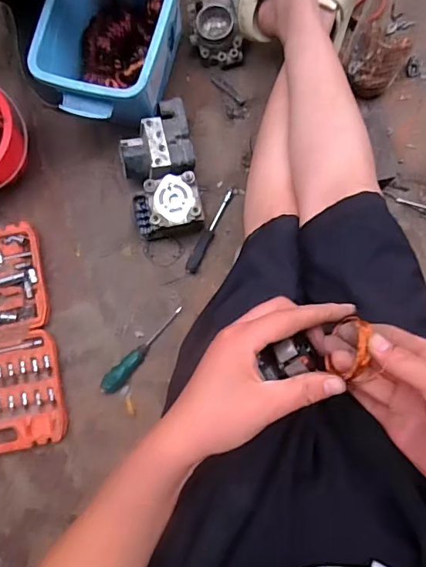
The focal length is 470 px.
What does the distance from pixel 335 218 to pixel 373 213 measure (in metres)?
0.041

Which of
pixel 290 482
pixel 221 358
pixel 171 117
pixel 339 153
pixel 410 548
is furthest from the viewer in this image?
pixel 171 117

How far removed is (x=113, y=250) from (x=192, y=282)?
15.4 cm

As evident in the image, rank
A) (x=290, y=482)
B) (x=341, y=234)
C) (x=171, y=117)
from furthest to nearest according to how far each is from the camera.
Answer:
(x=171, y=117) > (x=341, y=234) > (x=290, y=482)

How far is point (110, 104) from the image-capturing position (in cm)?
72.8

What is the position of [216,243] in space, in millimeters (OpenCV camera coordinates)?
(6, -70, 811)

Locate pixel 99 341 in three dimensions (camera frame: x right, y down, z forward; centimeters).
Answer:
(-19.9, 10.2, 82.6)

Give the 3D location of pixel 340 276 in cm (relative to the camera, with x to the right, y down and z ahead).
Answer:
(13.9, -0.8, 50.4)

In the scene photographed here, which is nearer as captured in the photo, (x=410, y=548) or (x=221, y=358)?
(x=221, y=358)

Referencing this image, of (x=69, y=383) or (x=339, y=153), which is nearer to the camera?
(x=339, y=153)

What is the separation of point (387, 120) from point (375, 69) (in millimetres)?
87

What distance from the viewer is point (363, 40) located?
2.406ft

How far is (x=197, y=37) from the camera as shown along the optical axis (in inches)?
31.57

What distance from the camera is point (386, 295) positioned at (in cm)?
48.1

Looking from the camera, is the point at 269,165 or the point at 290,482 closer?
the point at 290,482

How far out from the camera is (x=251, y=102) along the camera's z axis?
2.710ft

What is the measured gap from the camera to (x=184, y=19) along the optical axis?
85.8cm

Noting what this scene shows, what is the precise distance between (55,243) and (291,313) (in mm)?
632

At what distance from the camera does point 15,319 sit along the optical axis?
817mm

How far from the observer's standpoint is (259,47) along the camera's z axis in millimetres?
836

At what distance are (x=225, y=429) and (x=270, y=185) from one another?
0.421 meters

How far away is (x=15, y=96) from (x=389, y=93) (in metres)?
0.667

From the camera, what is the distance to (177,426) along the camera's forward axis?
1.016 ft
